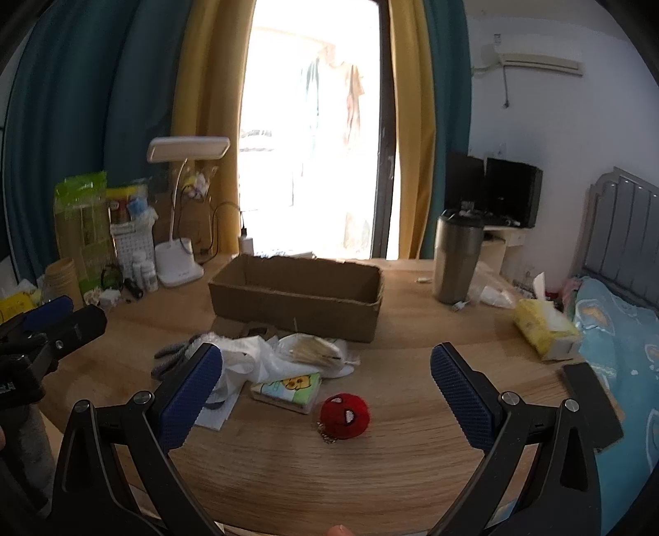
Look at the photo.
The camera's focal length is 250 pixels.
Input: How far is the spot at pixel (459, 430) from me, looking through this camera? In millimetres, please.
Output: 197 millimetres
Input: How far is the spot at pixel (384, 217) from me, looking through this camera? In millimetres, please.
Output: 1392 millimetres
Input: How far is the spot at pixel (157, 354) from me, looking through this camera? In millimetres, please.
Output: 278 millimetres
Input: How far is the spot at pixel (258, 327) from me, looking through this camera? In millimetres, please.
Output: 322 millimetres
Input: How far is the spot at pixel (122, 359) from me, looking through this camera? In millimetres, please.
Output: 256 millimetres
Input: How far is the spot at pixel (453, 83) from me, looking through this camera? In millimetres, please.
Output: 1160 millimetres
